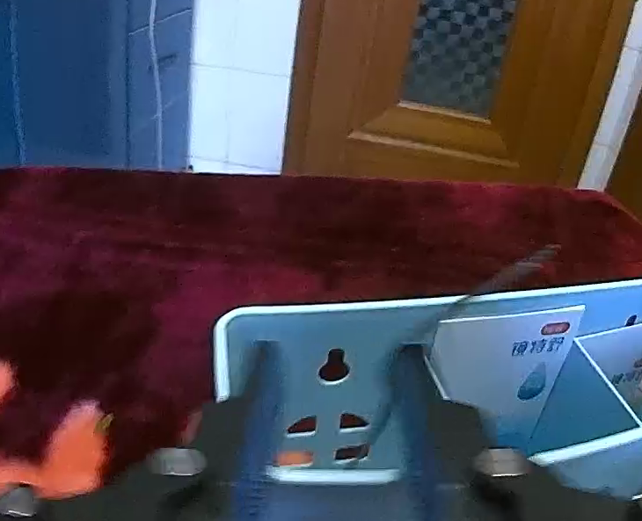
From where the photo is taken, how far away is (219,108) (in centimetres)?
151.4

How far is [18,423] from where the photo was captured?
215 millimetres

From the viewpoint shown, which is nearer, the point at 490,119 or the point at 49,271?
the point at 49,271

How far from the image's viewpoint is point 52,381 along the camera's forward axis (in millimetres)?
238

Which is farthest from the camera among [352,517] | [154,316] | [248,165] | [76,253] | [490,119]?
[248,165]

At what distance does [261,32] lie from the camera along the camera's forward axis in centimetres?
137.0

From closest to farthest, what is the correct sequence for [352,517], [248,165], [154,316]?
[352,517] < [154,316] < [248,165]

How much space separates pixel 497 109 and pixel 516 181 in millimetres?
227

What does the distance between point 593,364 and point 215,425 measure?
14.5 centimetres

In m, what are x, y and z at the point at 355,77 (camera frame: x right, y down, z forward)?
(0.090, -0.480, 1.373)

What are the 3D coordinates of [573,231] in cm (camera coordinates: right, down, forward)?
(21.0, -2.2, 41.9)

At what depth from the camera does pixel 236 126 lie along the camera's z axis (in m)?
1.541

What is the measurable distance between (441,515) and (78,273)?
284mm

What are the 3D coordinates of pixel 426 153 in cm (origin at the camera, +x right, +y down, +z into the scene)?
(28.9, -29.4, 145.9)

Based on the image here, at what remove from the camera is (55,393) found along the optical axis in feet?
0.765

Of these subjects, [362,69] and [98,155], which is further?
[362,69]

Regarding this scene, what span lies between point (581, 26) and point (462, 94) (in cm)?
38.0

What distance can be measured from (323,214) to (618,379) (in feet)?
0.794

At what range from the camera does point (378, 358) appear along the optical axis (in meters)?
0.173

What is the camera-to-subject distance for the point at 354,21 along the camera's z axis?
128.5cm

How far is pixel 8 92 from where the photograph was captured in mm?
689

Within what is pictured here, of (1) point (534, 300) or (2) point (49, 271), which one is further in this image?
(2) point (49, 271)

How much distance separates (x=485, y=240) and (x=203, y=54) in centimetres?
125.6
